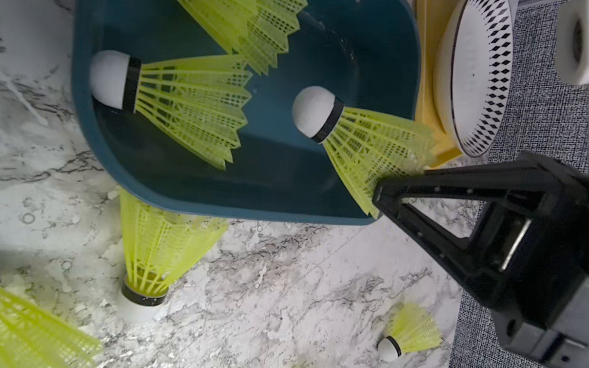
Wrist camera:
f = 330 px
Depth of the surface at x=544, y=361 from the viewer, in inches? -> 5.1 in
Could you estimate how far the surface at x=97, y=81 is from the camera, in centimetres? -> 15.9 cm
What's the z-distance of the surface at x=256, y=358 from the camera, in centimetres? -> 28.0 cm
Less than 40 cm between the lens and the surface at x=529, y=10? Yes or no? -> no
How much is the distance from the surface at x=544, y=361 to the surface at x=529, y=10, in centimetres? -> 74.0 cm
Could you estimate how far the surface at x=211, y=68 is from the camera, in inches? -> 6.8 in
